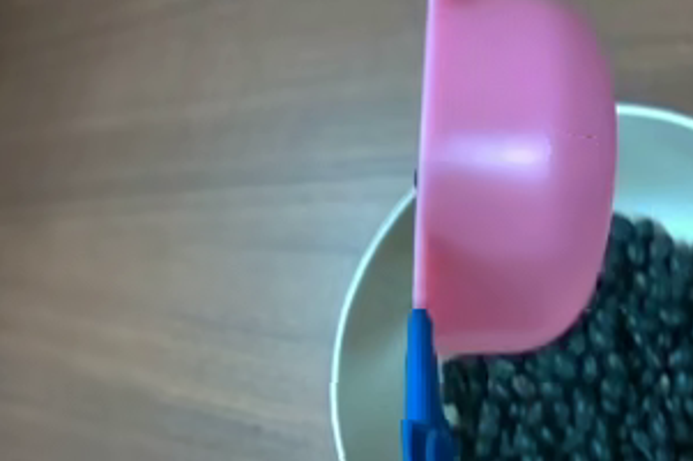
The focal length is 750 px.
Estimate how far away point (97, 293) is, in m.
0.516
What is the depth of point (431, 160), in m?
0.118
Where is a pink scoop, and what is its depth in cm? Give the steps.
Pixel: (519, 139)
Edge pixels: (420, 164), (613, 176)
Apparent span = sqrt((613 - 420)^2 + (176 - 164)^2) = 193 px
Actual span: about 3.2 cm
Depth = focal length * actual span / apparent span = 750 * 3.2 / 193 = 12.4 cm
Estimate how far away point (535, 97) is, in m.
0.120
